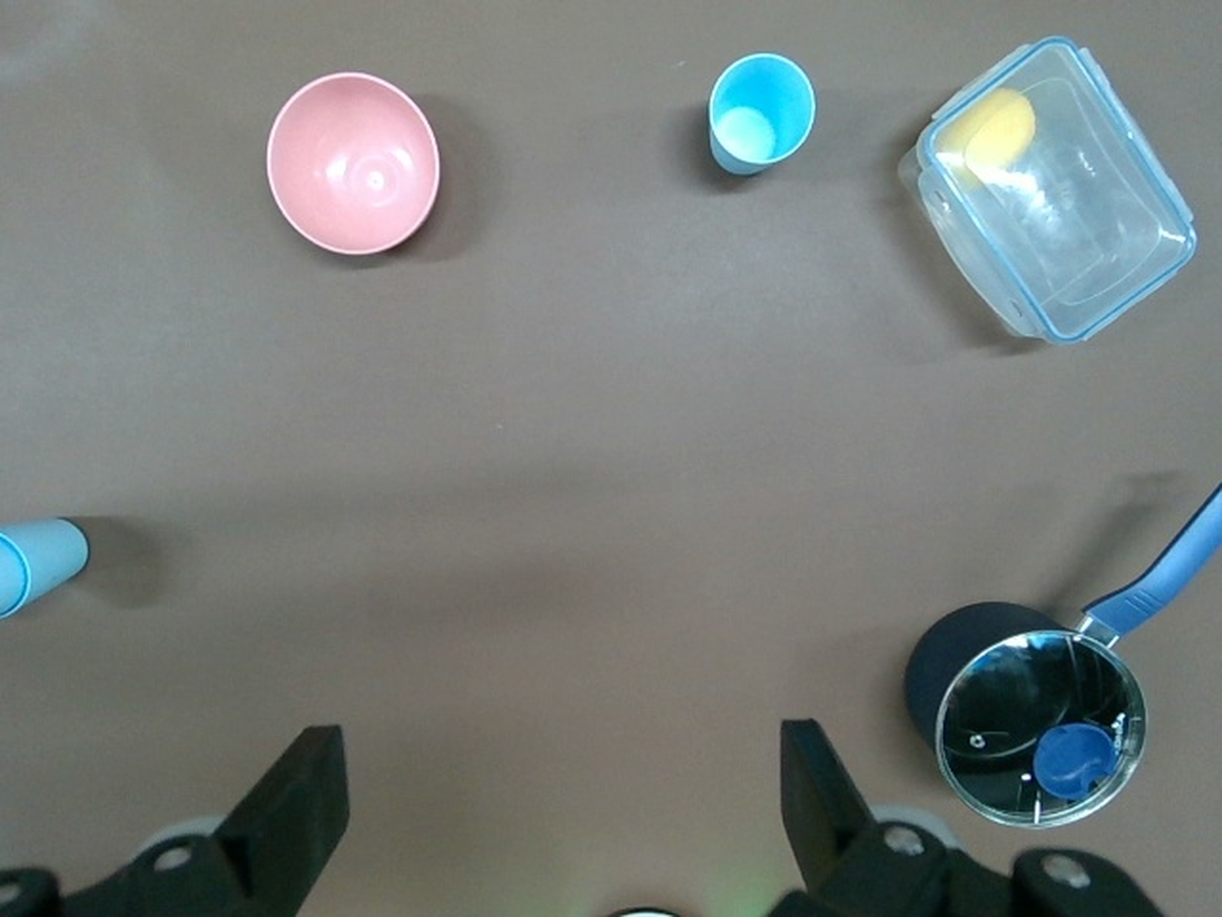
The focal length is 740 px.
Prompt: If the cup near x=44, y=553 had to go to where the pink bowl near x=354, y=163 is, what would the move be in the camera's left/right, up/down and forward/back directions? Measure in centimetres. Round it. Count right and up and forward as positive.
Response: [26, 32, -1]

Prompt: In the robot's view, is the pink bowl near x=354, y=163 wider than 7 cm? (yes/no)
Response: Yes.

